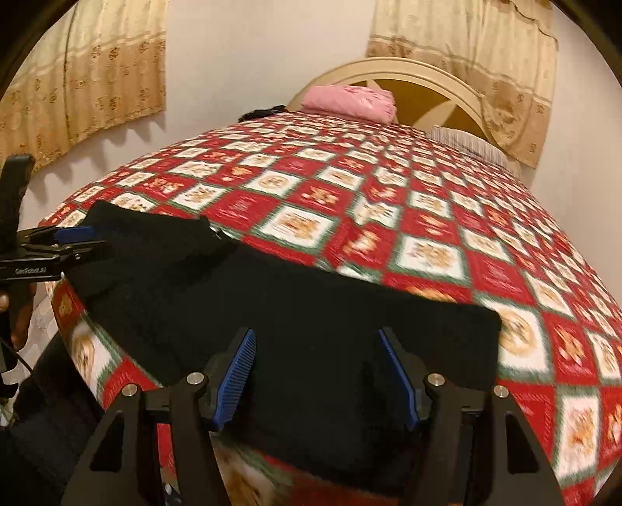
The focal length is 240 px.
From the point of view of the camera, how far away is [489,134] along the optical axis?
3.797 feet

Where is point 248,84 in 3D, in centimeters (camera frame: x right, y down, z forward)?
(-54.0, -150.1, 149.3)

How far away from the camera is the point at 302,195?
37.2cm

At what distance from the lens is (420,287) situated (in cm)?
21.7

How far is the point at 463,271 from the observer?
0.24 m

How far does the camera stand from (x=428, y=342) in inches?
6.01

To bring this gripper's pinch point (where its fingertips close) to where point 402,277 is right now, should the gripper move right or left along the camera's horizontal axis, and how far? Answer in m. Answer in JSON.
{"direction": "right", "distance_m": 0.087}

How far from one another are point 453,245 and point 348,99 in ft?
4.43

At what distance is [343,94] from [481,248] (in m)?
1.40

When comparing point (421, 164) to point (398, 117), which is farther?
point (398, 117)

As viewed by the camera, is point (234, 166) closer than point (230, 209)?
No

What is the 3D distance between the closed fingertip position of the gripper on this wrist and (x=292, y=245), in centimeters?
16.3

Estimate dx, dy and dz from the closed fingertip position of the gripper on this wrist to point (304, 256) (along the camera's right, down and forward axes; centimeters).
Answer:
(-1.2, -4.8, 13.4)

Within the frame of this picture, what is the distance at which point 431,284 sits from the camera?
21.9 centimetres

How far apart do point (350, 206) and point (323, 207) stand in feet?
0.14

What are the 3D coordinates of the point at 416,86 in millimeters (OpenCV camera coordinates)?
(717, -1275, 1214)

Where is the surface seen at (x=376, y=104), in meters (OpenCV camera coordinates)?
(0.383, -0.996, 1.185)

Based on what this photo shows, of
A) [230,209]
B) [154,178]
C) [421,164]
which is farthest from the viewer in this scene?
[421,164]

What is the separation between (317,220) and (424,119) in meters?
1.62

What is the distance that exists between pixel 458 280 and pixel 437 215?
178 mm

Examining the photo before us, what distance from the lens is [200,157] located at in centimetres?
52.0

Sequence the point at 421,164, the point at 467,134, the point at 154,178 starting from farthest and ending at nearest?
the point at 467,134 > the point at 421,164 > the point at 154,178

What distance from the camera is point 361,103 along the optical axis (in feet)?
3.87

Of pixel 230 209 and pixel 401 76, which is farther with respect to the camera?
pixel 401 76

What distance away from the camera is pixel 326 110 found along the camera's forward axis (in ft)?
4.15

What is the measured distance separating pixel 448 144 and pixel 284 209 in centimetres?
134.3

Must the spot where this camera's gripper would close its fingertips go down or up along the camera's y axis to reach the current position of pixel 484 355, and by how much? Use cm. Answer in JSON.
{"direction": "down", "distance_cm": 3.0}
